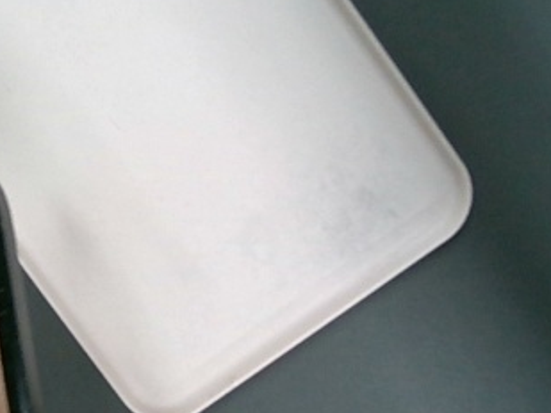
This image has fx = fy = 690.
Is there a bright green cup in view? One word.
No

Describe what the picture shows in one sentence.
A pale, shallow tray-like object with rounded corners and a raised rim lies on a dark grey surface, with part of a black object at the left edge.

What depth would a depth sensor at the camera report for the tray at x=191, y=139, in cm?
45.5 centimeters

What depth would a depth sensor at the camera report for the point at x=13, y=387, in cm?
18.8 centimeters

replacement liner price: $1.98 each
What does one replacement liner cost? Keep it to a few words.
$1.98 each

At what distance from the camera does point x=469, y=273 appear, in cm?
46.8 centimeters

